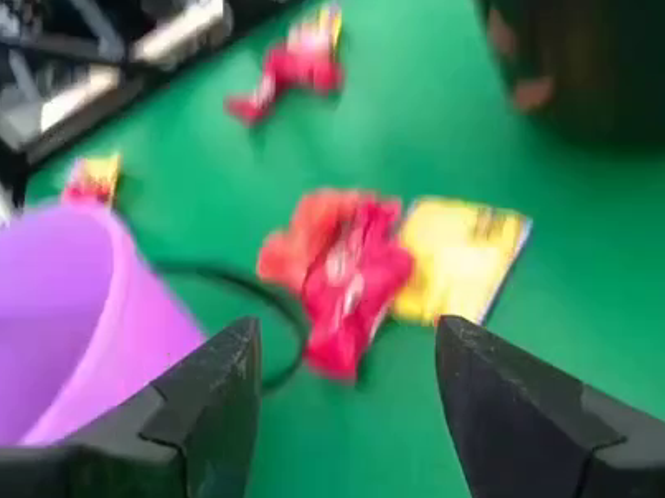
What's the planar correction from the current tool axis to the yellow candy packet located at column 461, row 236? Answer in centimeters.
8.4 to the right, 4.8 down
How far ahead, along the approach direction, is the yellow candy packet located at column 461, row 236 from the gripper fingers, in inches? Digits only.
8.0
